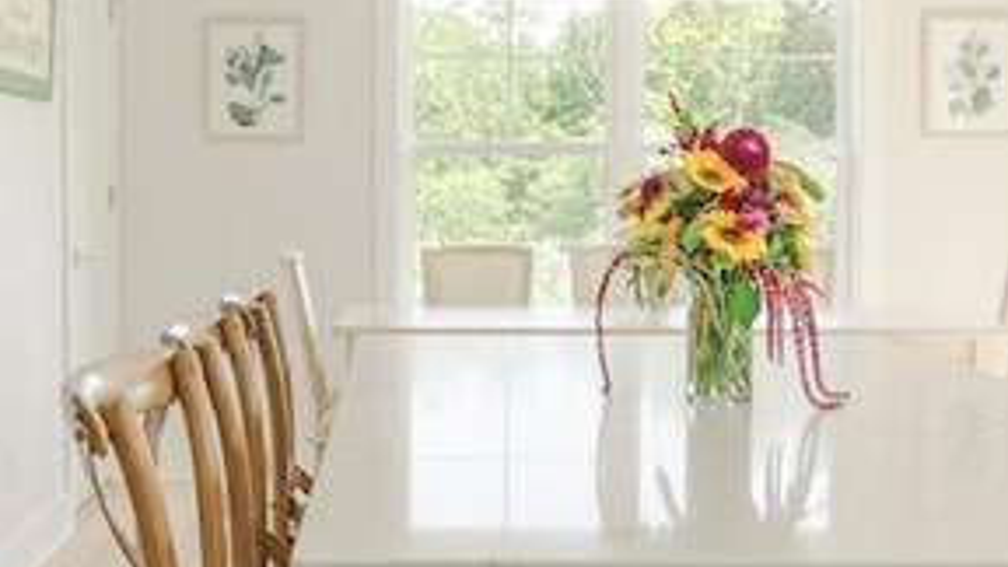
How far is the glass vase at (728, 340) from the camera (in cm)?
225.2
